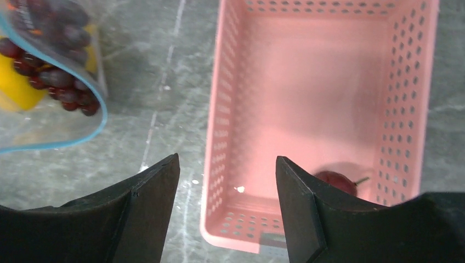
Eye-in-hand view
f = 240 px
Prompt: If the dark reddish-brown round fruit at (23,68) were reflected across the gripper in the camera view, which side of the gripper would it end up on, left or right?
Response: Right

Prompt: If the gripper must avoid moving toward the dark reddish-brown round fruit at (23,68), should it shift left or right in the camera image?
Response: Right

